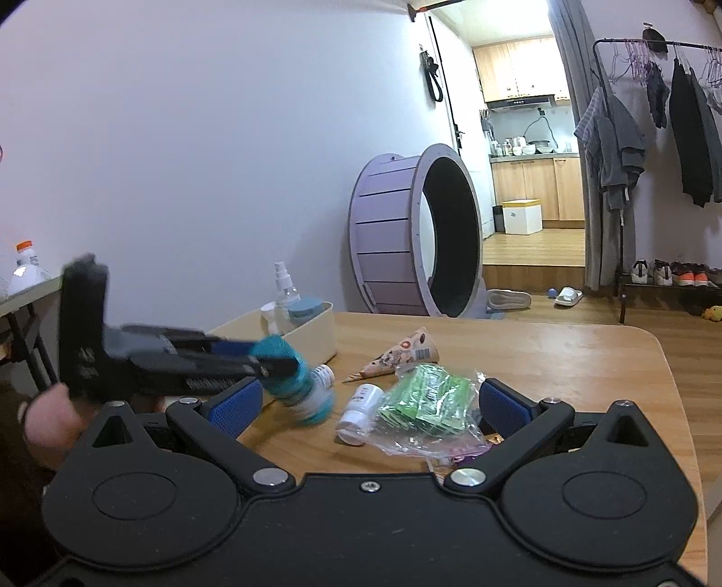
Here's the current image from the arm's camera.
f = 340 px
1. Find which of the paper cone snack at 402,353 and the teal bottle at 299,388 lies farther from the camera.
The paper cone snack
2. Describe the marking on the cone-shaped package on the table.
It has a printed pattern and a barcode near its wide end.
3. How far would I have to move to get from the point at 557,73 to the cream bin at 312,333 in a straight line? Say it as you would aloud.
Three hundred eighty-four centimetres
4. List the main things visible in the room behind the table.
There is a large round wheel-like structure, a grey curtain, a clothes rack, shoes, slippers and kitchen cabinets.
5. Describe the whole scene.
A black gripper with blue pads reaches over a wooden table holding a cone-shaped package, a white bottle and a clear bag of green packets, while another gripper on the left holds a teal and white item near a cream bin. Behind the table are a large round wheel-like structure, a clothes rack with shoes below it, and a raised kitchen area with wooden cabinets.
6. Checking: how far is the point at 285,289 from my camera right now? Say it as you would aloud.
Forty-seven centimetres
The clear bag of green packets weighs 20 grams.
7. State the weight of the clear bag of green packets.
20 grams
